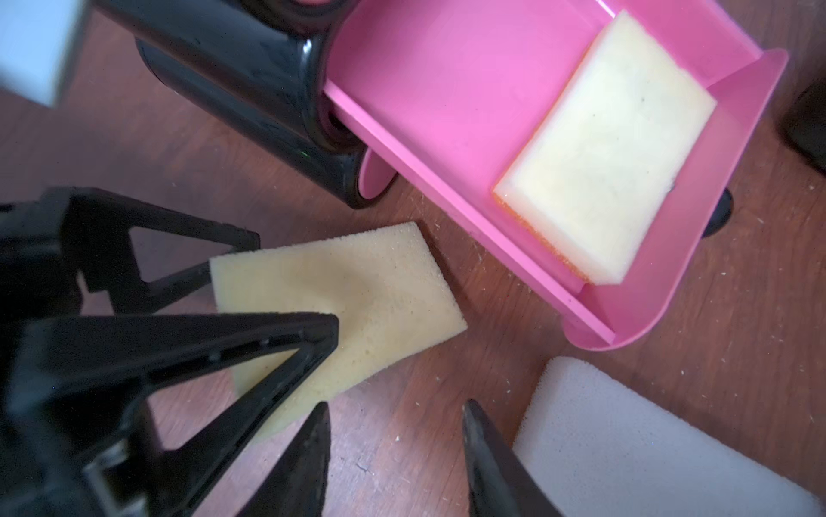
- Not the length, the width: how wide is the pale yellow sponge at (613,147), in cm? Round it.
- About 7 cm.
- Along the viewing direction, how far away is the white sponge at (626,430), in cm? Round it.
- Its depth is about 14 cm.
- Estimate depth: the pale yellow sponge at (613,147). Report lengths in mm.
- Estimated at 143 mm.
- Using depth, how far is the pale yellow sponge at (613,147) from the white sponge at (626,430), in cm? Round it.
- I'd say 13 cm.
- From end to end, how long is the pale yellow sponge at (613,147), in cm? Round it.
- Estimated 12 cm.
